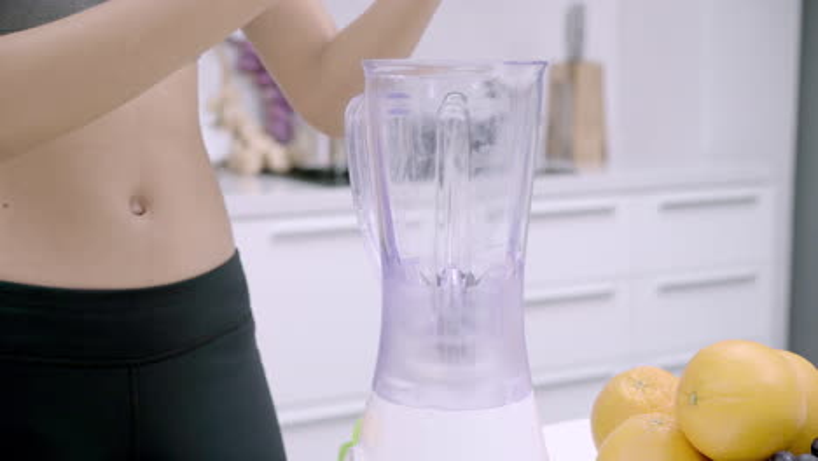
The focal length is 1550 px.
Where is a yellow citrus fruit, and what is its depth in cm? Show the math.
Location: (631, 399)
Endpoints: (591, 423), (673, 376)
Span in pixels = √((673 − 591)² + (423 − 376)²) = 95 px
True span ≈ 8.1 cm
Depth = focal length × true span / span in pixels = 1550 × 8.1 / 95 = 132.2 cm
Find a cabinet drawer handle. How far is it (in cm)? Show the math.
Location: (707, 282)
Endpoints: (659, 287), (757, 276)
Span in pixels = √((757 − 659)² + (287 − 276)²) = 99 px
True span ≈ 17.0 cm
Depth = focal length × true span / span in pixels = 1550 × 17.0 / 99 = 266.2 cm
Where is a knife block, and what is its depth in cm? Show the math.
Location: (575, 117)
Endpoints: (574, 170), (579, 61)
Span in pixels = √((579 − 574)² + (170 − 61)²) = 109 px
True span ≈ 19.5 cm
Depth = focal length × true span / span in pixels = 1550 × 19.5 / 109 = 277.3 cm
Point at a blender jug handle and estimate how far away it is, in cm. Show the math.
Location: (362, 173)
Endpoints: (353, 98), (376, 264)
Span in pixels = √((376 − 353)² + (264 − 98)²) = 168 px
True span ≈ 13.8 cm
Depth = focal length × true span / span in pixels = 1550 × 13.8 / 168 = 127.3 cm
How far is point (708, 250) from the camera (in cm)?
269.2
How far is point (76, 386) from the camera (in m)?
1.42
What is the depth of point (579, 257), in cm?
255.8
